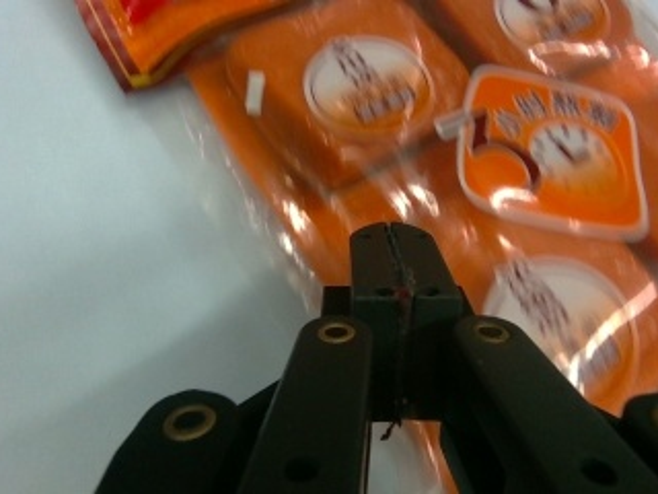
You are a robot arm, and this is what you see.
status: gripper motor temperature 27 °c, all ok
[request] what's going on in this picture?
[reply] a closed black gripper is in front of some shiny orange packages in clear plastic, lying on a pale surface.
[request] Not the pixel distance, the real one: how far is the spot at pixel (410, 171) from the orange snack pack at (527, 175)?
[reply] 0.030 m
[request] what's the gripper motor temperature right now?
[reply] the gripper motor is at 27 °c.
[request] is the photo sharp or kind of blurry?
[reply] a bit soft and blurry
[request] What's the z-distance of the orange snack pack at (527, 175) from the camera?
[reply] 0.108 m
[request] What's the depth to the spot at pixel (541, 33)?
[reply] 0.138 m
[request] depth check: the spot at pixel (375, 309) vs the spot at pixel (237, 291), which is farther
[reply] the spot at pixel (237, 291)
